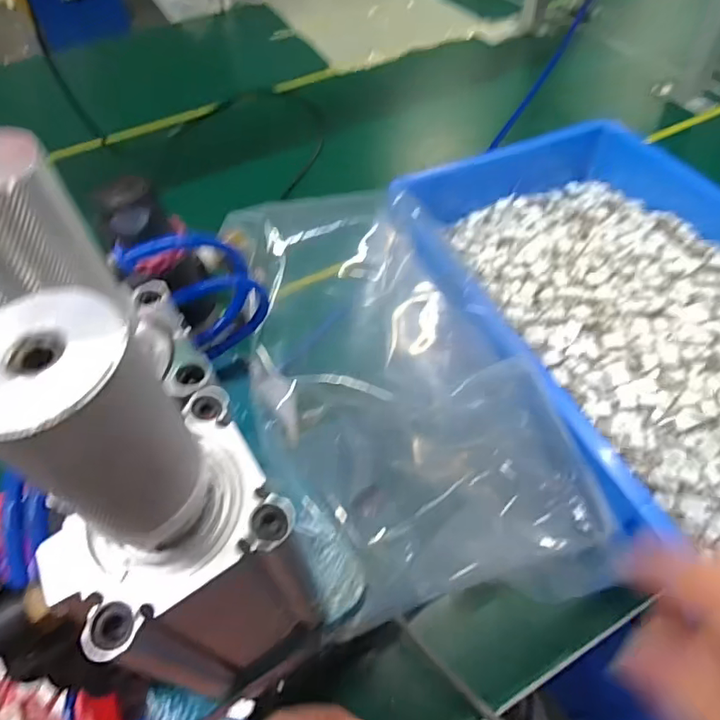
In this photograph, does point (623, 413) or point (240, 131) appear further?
point (240, 131)

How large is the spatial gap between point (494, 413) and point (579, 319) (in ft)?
0.473

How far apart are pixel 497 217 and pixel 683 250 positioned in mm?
183

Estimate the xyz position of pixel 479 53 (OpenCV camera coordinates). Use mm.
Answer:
(211, -544, 867)

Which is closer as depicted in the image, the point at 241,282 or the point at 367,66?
the point at 241,282

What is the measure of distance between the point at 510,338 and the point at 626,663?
0.674 feet

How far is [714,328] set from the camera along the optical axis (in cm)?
43.9

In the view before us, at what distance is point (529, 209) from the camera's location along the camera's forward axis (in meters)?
0.581

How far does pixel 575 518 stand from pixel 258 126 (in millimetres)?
621

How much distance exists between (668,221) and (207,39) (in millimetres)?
1173

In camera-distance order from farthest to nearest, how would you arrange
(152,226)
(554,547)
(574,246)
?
(574,246) → (554,547) → (152,226)

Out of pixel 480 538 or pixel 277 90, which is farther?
pixel 277 90

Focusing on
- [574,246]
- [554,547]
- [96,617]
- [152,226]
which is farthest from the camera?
[574,246]

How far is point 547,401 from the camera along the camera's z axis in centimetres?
37.0

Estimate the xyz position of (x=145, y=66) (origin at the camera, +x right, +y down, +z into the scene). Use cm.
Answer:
(-54.2, -74.5, 121.9)

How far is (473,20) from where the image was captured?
0.929 meters

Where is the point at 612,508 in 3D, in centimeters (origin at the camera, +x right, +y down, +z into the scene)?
(16.2, 9.3, 34.9)

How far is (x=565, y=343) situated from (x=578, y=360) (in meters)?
0.020

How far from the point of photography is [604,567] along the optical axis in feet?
1.153

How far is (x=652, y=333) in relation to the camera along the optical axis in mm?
439

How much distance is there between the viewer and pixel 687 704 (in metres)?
0.210

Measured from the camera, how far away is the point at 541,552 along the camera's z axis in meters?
0.374

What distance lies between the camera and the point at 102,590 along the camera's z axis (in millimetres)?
128
